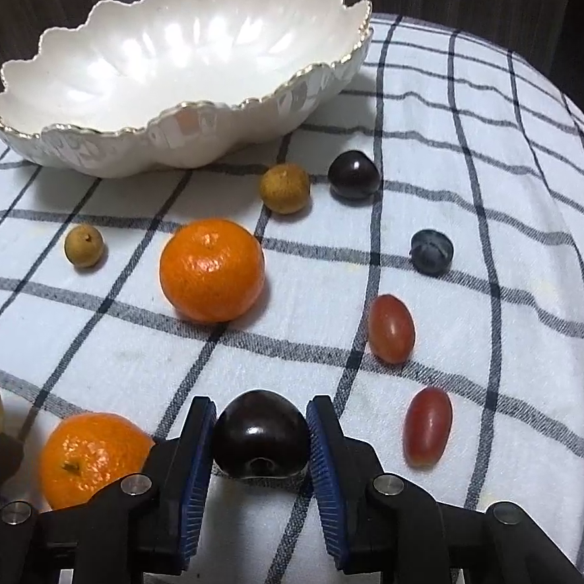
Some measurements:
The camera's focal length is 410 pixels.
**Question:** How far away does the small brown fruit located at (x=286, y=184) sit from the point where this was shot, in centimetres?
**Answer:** The depth is 19 centimetres.

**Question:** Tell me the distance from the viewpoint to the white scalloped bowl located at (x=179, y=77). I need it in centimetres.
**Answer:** The white scalloped bowl located at (x=179, y=77) sits about 30 centimetres away.

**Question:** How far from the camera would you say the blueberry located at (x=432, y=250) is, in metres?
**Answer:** That's 0.17 metres.

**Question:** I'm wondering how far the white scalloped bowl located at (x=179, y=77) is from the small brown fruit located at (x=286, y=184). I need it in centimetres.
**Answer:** That's roughly 19 centimetres.

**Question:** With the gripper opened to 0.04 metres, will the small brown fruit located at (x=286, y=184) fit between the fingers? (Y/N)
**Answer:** Y.

